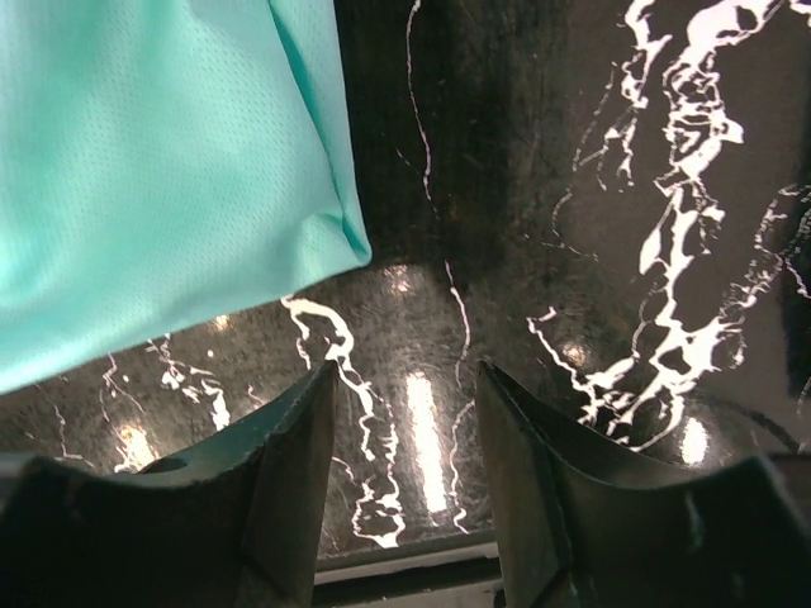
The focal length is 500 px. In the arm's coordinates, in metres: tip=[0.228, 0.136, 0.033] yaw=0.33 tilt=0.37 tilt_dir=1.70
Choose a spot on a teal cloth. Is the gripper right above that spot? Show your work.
Teal cloth: at (179, 193)
Going straight down, the gripper lands at: (399, 326)
Gap right in the image ≈ -0.052 m
Gap up in the image ≈ 0.057 m
Image right, in the arm's axes = (cos(yaw), sin(yaw)) = (cos(0.33), sin(0.33)) = (0.946, 0.324)
Image up, in the arm's axes = (-sin(yaw), cos(yaw)) = (-0.324, 0.946)
Move = gap right × image right + gap up × image up = -0.052 × (0.946, 0.324) + 0.057 × (-0.324, 0.946) = (-0.068, 0.037) m
New position = tip + move = (0.228, 0.136) + (-0.068, 0.037) = (0.160, 0.173) m
Length of the move = √((-0.068)² + 0.037²) = 0.077 m
Lined up (within 0.02 m)? 0.077 ≥ 0.02, so no
